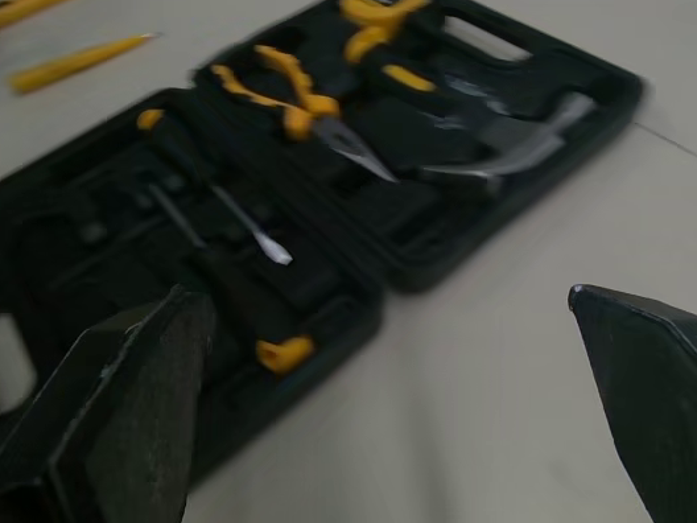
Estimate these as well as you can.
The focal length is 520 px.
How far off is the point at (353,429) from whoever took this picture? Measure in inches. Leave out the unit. 8.4
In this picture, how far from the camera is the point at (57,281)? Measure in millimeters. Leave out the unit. 283
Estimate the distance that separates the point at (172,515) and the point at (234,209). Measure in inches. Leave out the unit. 8.7
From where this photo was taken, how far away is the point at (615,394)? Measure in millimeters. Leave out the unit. 85
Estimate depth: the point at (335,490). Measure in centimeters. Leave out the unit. 20.0
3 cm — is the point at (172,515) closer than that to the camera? nope
